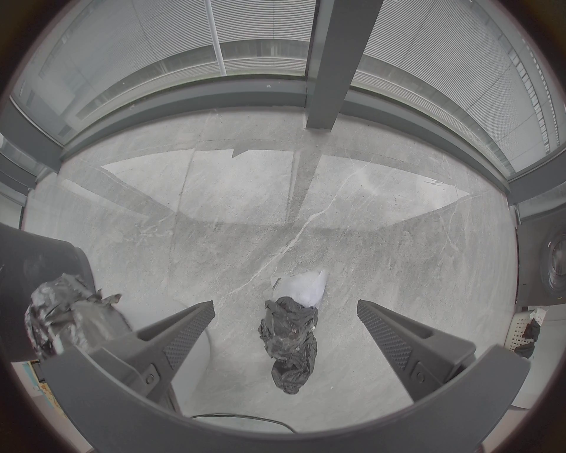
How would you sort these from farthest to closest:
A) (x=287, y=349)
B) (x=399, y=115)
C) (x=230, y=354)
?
(x=399, y=115) → (x=230, y=354) → (x=287, y=349)

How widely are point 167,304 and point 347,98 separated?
25.10 inches

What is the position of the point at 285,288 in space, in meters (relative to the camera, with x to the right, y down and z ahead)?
(0.003, 0.088, 0.210)

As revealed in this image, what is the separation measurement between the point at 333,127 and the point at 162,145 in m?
0.458

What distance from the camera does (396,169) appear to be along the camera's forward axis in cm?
32.3

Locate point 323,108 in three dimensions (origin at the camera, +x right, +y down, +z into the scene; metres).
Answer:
(0.086, -0.253, 0.273)

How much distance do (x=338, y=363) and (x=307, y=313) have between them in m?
0.191

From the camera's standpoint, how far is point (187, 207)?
28.5 cm

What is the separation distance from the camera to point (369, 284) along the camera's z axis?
0.266m

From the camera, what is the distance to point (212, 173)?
0.301 m

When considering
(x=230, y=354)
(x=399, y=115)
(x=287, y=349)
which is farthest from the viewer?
(x=399, y=115)

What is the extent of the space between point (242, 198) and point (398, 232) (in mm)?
341

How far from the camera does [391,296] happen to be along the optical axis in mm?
262

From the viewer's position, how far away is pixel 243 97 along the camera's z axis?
1.041ft

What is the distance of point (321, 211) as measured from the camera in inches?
11.49

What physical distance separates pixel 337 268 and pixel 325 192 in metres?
0.152

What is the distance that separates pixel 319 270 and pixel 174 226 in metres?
0.300

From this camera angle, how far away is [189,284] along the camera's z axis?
25.5 cm

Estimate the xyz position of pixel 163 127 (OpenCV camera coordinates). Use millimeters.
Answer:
(-354, -292, 329)

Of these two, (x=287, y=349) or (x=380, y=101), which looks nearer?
(x=287, y=349)

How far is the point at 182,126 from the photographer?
0.329 metres

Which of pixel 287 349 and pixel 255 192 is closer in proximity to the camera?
pixel 287 349
